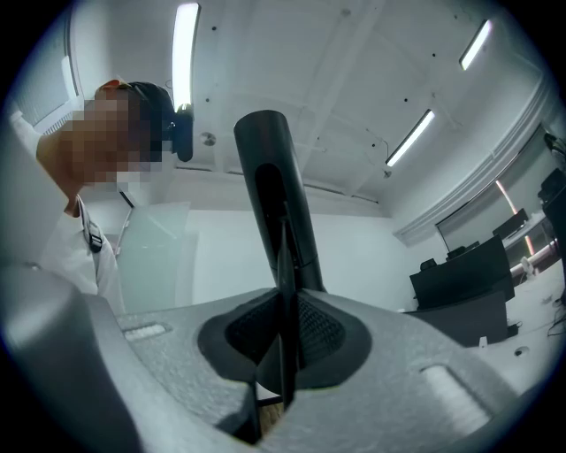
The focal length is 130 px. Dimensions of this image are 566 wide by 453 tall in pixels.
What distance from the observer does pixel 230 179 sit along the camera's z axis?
235.2cm

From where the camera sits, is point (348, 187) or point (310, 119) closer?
point (310, 119)

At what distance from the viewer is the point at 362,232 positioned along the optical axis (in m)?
2.352

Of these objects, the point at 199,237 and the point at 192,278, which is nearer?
the point at 192,278

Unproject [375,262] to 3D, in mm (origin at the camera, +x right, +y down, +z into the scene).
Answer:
(1605, 684, 2058)

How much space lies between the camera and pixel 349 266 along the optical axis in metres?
1.874

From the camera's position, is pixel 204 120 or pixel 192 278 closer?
pixel 192 278

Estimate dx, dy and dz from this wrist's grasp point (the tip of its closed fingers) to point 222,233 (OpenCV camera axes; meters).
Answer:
(-0.806, 0.069, 1.543)

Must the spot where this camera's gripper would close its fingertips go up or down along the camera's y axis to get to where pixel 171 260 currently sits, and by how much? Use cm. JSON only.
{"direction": "down", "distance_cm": 27.5}

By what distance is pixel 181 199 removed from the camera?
187.7 centimetres

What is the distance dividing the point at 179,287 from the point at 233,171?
2146 mm

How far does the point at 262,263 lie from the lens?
159.7 centimetres

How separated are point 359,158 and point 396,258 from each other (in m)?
2.234

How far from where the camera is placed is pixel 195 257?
1.394 m

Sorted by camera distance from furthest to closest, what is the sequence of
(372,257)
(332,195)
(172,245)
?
(332,195), (372,257), (172,245)

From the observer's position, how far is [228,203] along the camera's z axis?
81.97 inches

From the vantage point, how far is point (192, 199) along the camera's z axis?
1.932 metres

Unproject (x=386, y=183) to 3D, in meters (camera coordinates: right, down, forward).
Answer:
(2.730, -1.075, 2.989)

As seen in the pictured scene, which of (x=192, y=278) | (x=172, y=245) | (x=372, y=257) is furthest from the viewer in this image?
(x=372, y=257)

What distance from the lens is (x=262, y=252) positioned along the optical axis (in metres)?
1.667

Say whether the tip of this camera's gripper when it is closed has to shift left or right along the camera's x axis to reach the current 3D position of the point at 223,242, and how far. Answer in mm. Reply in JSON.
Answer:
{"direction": "left", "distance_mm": 767}

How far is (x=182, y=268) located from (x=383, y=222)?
3.871 metres

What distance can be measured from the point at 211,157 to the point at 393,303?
4221 millimetres

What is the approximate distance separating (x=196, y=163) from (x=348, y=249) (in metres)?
3.223

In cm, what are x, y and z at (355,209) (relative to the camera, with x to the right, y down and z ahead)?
(165.7, -34.2, 293.0)

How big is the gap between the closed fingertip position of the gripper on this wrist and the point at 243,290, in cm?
151.7

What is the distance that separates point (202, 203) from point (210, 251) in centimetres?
90.8
